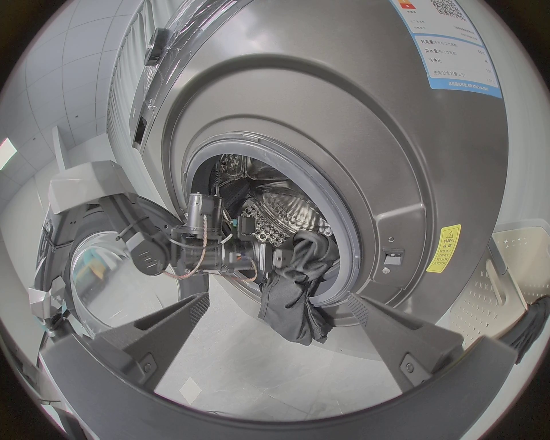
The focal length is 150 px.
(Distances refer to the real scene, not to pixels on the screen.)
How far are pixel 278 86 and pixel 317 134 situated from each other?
50mm

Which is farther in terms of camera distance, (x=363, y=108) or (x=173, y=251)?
(x=173, y=251)

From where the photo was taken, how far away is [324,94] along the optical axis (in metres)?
0.082

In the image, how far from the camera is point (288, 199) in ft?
1.766

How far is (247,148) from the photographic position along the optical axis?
0.139 meters

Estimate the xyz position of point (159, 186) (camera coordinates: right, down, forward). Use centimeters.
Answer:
(-30.0, -8.5, 32.0)

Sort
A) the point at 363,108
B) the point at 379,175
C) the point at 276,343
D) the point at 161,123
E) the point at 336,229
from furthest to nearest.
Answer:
1. the point at 276,343
2. the point at 161,123
3. the point at 336,229
4. the point at 379,175
5. the point at 363,108

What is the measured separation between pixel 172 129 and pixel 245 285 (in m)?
0.382

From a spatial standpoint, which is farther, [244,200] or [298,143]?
[244,200]

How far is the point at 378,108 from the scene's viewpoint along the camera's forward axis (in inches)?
2.72

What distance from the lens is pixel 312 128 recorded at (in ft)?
0.340

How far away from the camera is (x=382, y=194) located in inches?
4.02

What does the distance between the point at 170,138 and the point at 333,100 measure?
9.92 inches

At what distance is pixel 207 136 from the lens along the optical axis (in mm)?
162

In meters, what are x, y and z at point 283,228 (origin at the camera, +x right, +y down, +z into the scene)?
(0.031, 0.035, 0.557)

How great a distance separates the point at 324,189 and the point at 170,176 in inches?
12.15

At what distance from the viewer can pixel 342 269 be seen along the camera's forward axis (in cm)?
16.4

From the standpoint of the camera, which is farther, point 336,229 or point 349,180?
point 336,229

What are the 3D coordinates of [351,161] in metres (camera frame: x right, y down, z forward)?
(0.059, -0.045, 0.103)

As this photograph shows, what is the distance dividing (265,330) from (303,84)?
71.4 centimetres

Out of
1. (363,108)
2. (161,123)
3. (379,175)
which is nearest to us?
(363,108)

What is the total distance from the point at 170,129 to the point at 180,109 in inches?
1.97

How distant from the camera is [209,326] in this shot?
1.974 ft
